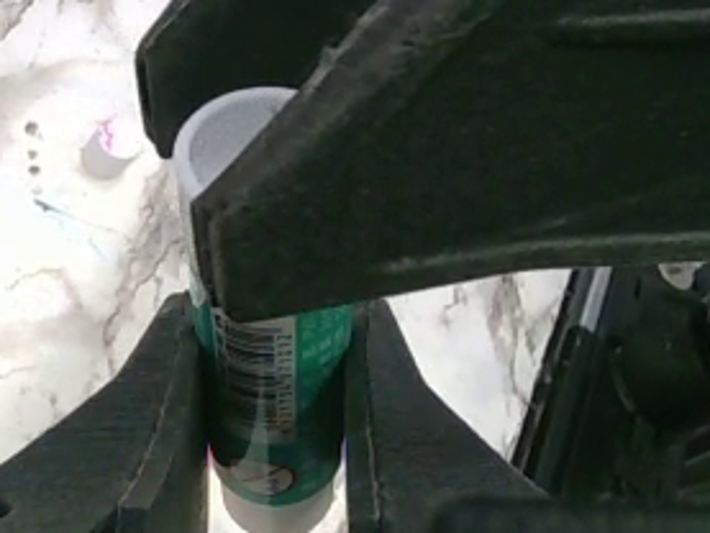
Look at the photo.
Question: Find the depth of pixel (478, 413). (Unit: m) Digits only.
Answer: 0.50

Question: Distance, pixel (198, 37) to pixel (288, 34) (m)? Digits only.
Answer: 0.01

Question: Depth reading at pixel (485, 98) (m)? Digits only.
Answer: 0.08

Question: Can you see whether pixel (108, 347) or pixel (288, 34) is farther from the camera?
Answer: pixel (108, 347)

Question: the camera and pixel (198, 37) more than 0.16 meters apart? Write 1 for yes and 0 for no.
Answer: 0

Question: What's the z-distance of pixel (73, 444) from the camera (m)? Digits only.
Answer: 0.09

